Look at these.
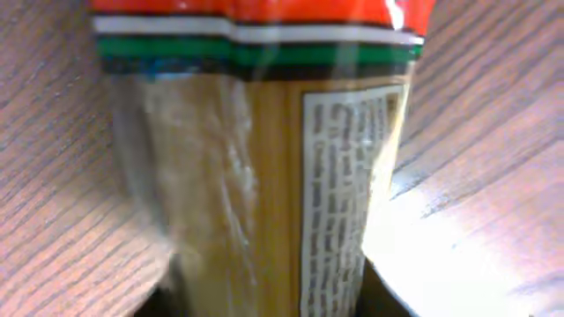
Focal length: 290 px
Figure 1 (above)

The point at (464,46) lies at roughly 0.083 m from the camera.
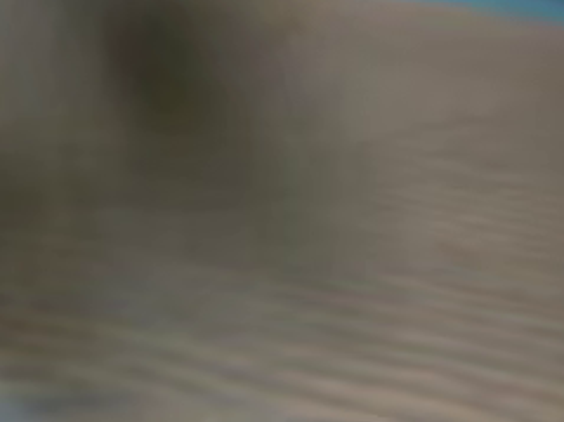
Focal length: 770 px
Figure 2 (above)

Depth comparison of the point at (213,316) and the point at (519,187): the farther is the point at (519,187).
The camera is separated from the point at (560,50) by 0.350 m.
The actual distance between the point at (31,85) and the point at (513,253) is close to 0.199 m.
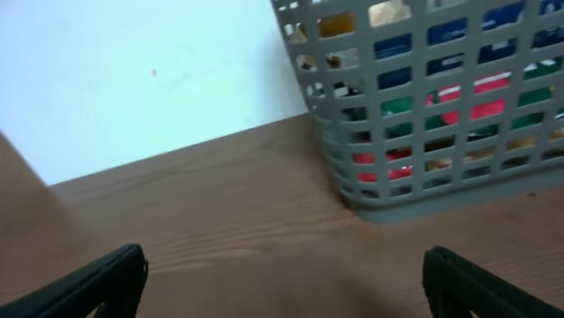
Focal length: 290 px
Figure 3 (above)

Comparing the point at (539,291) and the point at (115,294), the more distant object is the point at (539,291).
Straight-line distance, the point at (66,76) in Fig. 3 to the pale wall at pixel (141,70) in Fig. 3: 0.145 m.
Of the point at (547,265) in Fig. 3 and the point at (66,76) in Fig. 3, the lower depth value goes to the point at (547,265) in Fig. 3.
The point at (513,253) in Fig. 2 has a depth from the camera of 0.323 m.
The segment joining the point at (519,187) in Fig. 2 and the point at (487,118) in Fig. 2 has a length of 0.031 m.
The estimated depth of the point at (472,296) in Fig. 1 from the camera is 0.116 m.
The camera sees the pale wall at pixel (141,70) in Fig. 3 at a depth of 0.550 m.
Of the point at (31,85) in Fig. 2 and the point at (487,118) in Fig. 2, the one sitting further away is the point at (487,118) in Fig. 2.
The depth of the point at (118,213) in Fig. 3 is 0.479 m.
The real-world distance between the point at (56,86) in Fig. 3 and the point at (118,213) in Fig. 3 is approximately 0.294 m.
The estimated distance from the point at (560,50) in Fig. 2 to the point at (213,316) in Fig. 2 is 0.188 m.
